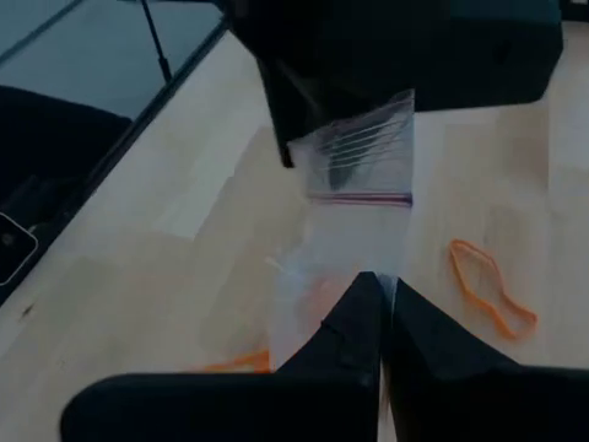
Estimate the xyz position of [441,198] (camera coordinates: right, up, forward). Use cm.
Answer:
(11.6, 1.8, 30.2)

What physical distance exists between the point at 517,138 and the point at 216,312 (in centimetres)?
28.4

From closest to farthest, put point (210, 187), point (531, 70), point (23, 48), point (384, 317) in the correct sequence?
point (384, 317), point (531, 70), point (210, 187), point (23, 48)

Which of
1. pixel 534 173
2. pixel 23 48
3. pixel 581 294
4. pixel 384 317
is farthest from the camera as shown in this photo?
pixel 23 48

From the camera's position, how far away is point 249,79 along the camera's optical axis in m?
0.44

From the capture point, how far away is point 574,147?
30.6 centimetres

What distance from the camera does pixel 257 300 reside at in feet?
0.92

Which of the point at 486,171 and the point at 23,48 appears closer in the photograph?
the point at 486,171

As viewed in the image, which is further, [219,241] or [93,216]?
[93,216]

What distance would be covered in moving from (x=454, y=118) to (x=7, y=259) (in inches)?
15.03

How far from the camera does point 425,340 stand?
0.213ft

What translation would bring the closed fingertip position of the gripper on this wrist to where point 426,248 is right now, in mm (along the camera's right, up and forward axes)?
(73, -1, 170)

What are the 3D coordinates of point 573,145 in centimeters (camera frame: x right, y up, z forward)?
(23.4, 6.4, 30.7)

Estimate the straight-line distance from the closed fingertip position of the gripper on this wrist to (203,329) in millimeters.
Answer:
194

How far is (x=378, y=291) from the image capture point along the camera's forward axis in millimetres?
89

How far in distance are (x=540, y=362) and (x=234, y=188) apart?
25.9cm

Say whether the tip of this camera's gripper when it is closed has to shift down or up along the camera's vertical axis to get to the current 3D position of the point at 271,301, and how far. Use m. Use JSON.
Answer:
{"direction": "down", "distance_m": 0.037}

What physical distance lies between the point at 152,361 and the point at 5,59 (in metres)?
2.50

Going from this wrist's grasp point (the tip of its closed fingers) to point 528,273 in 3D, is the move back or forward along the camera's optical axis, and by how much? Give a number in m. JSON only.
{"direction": "forward", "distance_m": 0.144}

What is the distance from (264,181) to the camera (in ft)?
1.14

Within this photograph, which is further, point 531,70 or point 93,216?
point 93,216

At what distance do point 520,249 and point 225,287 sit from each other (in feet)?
0.69

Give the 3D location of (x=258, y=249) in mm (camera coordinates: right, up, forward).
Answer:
(-26, -22, 304)

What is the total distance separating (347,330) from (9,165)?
2.039 ft

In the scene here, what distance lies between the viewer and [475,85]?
3.87 inches

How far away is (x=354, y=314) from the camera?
0.252ft

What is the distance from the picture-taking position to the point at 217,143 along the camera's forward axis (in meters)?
0.39
